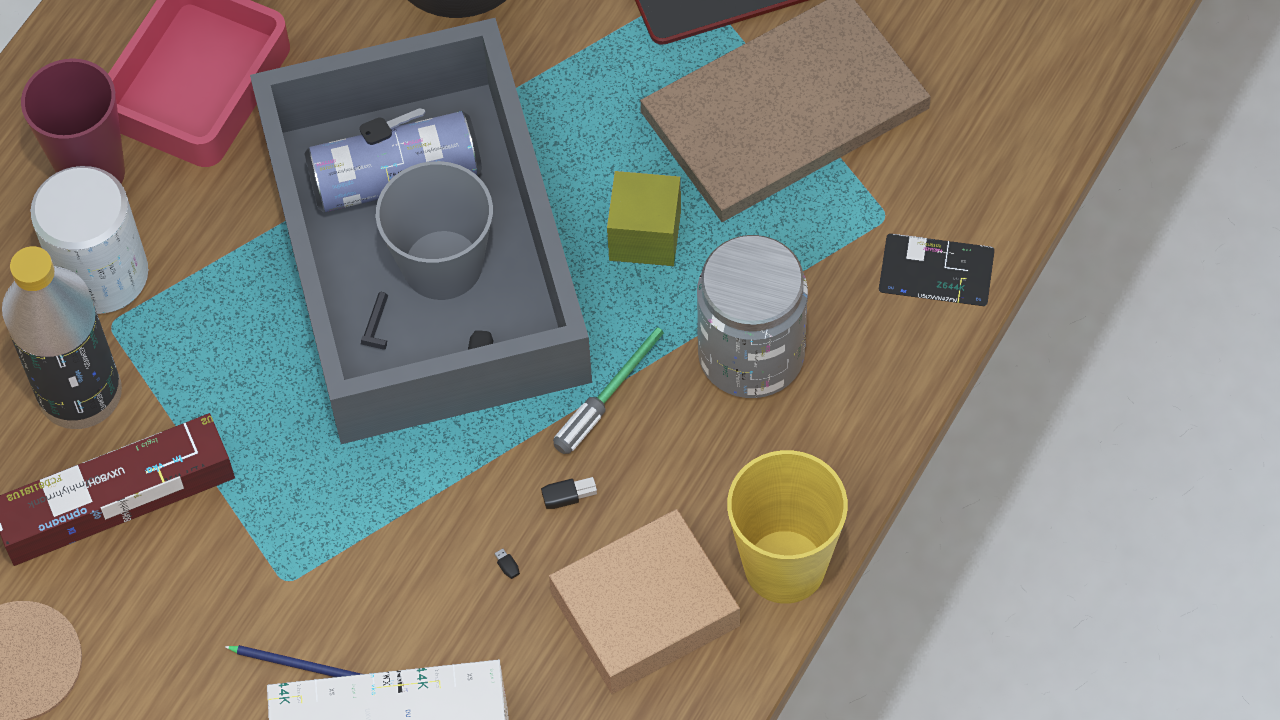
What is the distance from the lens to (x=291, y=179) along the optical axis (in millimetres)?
2528

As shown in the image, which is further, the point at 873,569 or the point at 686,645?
the point at 873,569

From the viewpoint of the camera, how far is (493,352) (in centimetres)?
245.3

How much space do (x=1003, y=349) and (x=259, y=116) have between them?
3.197 feet

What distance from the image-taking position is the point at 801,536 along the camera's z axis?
8.050 ft

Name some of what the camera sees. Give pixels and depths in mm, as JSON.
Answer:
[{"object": "key", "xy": [384, 128], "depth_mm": 2569}, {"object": "cup", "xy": [75, 116], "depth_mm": 2595}]

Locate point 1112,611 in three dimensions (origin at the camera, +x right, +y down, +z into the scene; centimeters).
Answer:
(46.2, 24.6, 317.9)

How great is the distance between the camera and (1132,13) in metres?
2.67

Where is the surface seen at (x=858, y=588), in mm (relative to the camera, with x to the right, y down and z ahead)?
(215, 225, 3197)

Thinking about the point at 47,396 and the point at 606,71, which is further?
the point at 606,71

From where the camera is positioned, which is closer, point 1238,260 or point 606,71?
point 606,71

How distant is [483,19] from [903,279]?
1.377ft

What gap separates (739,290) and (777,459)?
0.14 meters

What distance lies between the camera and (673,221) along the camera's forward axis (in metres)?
2.53

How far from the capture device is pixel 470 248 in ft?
8.14

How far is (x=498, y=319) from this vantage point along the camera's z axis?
254.8 cm

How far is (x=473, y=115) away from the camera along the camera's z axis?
2636 millimetres

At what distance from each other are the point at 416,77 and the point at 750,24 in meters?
0.28
